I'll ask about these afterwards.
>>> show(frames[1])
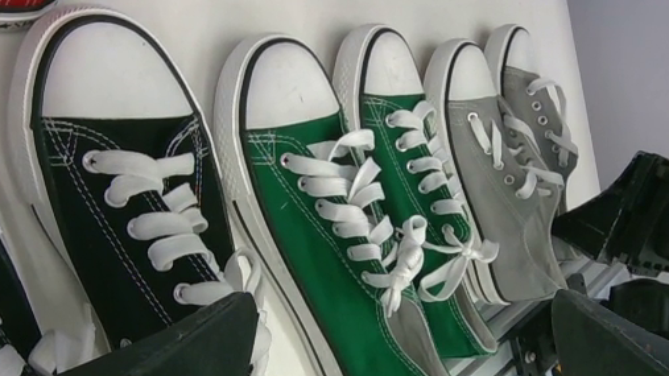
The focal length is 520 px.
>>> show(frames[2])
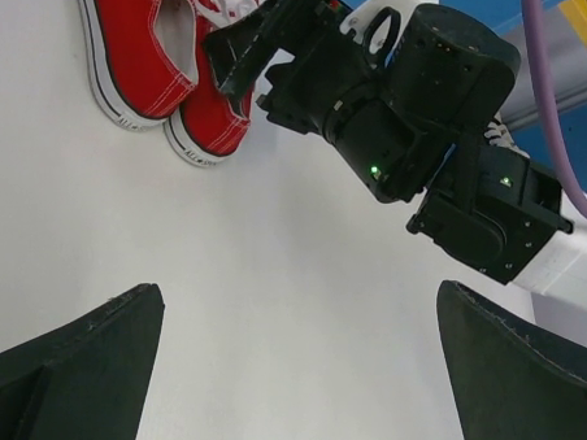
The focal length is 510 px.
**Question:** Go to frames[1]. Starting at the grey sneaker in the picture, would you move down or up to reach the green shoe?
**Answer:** up

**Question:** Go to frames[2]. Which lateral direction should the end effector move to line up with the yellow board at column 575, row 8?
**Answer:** right

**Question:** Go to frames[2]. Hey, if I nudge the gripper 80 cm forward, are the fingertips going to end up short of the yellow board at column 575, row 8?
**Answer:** no

